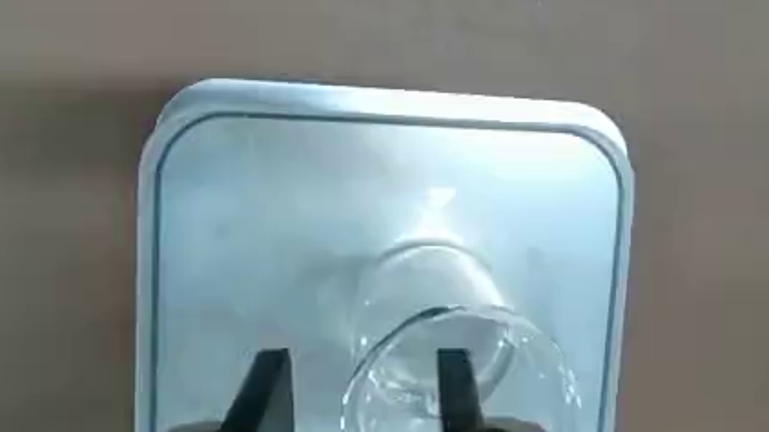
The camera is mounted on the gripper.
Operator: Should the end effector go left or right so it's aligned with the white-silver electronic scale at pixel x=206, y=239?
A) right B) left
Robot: B)
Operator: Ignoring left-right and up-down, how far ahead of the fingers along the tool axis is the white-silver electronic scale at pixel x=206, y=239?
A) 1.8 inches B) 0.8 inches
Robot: A)
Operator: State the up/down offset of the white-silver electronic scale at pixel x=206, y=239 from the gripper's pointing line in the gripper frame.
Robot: Up 0.8 inches.
